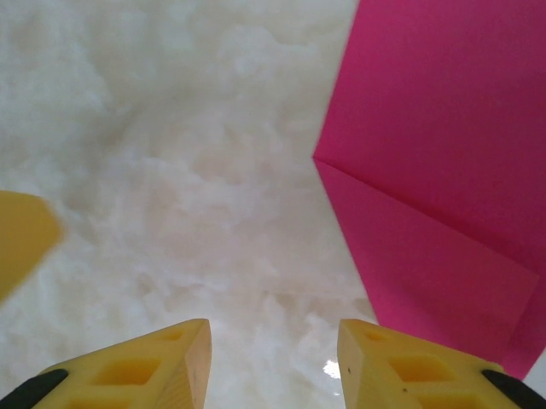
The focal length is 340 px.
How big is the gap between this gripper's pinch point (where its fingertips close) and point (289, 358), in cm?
6.5

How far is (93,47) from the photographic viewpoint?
20.9 centimetres

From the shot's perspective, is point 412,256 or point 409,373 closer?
point 409,373

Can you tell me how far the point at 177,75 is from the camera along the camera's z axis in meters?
0.175

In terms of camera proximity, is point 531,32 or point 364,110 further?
point 364,110

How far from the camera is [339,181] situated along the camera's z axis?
0.133m

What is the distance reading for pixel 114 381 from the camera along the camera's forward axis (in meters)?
0.069

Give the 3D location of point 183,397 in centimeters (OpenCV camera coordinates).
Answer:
(-1.9, 4.0, 6.9)

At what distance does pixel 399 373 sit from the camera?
0.070 metres

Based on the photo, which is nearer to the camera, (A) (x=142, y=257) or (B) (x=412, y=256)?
(B) (x=412, y=256)

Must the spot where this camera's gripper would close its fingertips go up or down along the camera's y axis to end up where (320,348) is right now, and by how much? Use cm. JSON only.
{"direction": "down", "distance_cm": 2.4}

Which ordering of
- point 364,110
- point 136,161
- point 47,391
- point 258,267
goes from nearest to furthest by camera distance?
point 47,391, point 364,110, point 258,267, point 136,161

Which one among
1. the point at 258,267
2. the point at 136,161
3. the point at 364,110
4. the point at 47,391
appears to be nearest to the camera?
the point at 47,391

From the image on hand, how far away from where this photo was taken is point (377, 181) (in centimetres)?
12.6

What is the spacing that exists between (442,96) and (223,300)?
0.422 ft

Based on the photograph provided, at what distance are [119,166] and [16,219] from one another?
0.135m

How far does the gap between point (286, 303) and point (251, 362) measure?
0.037 m

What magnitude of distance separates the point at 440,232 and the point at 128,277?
173mm

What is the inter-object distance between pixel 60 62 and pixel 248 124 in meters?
0.166

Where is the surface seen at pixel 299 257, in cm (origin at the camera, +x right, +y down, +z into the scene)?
(1.1, 2.1, 14.5)

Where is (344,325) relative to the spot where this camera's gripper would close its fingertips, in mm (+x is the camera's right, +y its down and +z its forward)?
(18, -5, -7)

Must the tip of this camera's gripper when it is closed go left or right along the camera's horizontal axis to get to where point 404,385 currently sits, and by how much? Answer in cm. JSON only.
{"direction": "right", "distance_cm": 2.3}

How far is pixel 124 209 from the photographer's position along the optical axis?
7.92 inches

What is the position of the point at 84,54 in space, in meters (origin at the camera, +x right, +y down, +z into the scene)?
(-0.122, -0.100, 0.215)

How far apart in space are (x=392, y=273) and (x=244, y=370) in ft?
0.288

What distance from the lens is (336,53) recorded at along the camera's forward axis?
0.435ft

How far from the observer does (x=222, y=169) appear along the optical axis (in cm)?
16.3
